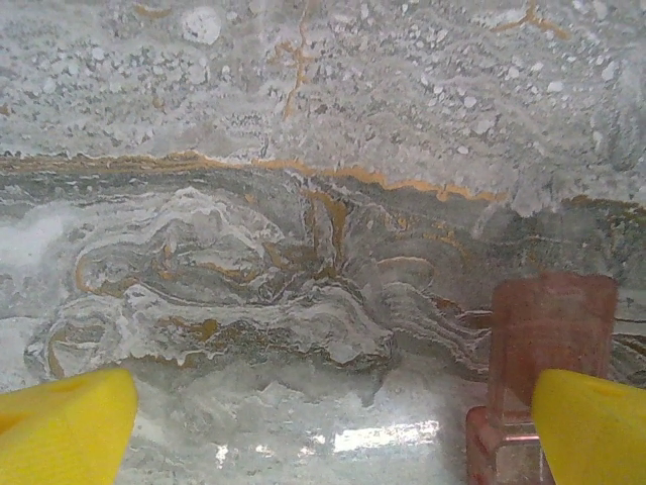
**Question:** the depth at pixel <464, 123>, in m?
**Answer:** 0.111 m

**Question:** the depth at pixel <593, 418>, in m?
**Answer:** 0.073 m

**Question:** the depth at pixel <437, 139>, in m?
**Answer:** 0.111 m

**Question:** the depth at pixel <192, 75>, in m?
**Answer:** 0.109 m

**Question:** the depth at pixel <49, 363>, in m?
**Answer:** 0.114 m

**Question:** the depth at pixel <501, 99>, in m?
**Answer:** 0.111 m

